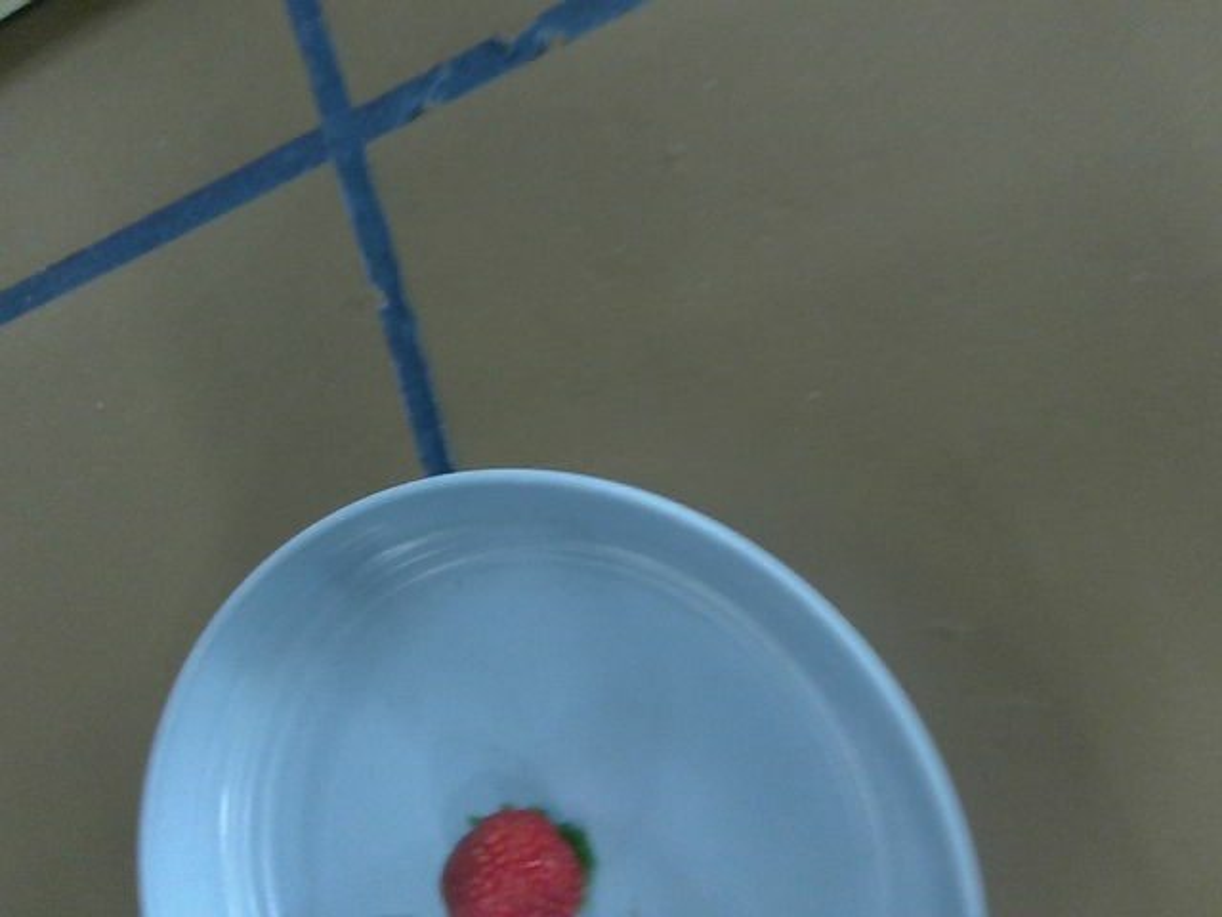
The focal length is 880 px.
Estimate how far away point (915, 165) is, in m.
0.196
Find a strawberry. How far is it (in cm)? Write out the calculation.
Pixel: (520, 864)
Edges: (447, 862), (592, 862)
Size in the image = 592 - 447 = 145 px
Actual size: about 3.7 cm
Distance = focal length * actual size / size in the image = 880 * 3.7 / 145 = 22.5 cm
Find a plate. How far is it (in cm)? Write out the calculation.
Pixel: (478, 640)
Edges: (172, 693), (900, 693)
Size in the image = 900 - 172 = 728 px
Actual size: about 17.4 cm
Distance = focal length * actual size / size in the image = 880 * 17.4 / 728 = 21.0 cm
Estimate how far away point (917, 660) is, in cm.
19.3
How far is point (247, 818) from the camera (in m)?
0.234
